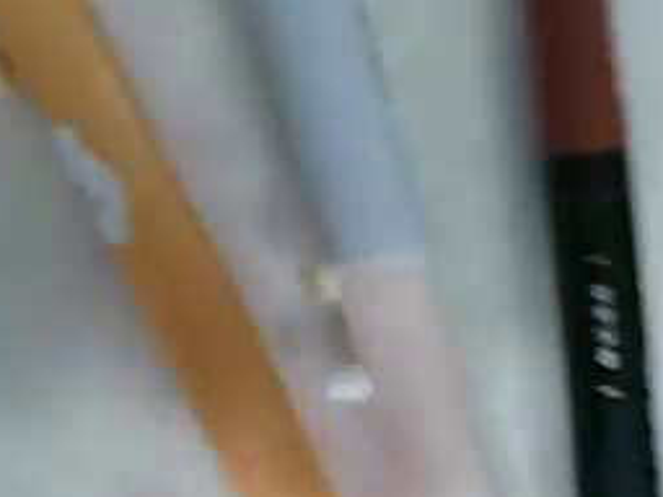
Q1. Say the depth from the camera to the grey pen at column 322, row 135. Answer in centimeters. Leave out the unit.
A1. 14.3

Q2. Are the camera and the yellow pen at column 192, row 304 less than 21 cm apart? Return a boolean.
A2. True

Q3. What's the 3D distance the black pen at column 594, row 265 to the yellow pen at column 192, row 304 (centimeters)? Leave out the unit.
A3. 5.1

